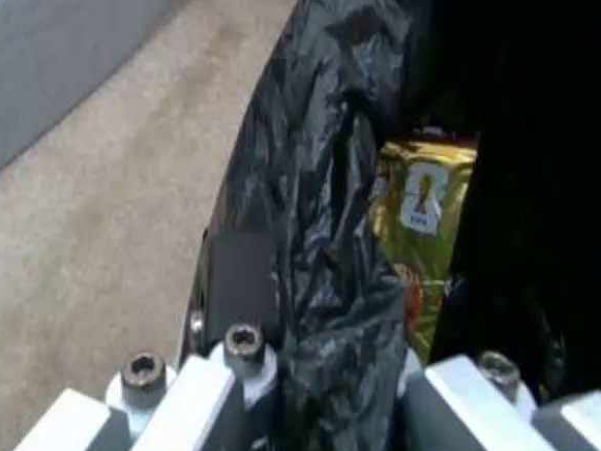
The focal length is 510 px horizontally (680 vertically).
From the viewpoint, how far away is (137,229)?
0.584 metres

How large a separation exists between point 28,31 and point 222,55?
0.314 meters

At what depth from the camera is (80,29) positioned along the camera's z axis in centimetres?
61.1

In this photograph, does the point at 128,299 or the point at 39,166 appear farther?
the point at 39,166

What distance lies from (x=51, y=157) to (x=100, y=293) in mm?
177

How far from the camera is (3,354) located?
47.1cm

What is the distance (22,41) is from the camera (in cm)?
53.6

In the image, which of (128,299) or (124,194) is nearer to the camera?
(128,299)

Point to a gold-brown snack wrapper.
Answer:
[423,233]

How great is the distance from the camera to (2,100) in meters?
0.543

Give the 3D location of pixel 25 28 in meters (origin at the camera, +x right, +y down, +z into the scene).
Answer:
(-0.310, -0.168, 0.533)

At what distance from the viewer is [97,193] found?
59.9 cm

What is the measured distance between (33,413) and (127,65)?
1.386ft

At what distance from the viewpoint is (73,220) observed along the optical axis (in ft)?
1.870

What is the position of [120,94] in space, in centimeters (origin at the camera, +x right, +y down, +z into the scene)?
(-25.7, -14.1, 69.5)

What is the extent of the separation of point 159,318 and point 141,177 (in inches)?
6.43

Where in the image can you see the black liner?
(319, 191)

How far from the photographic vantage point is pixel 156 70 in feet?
2.419
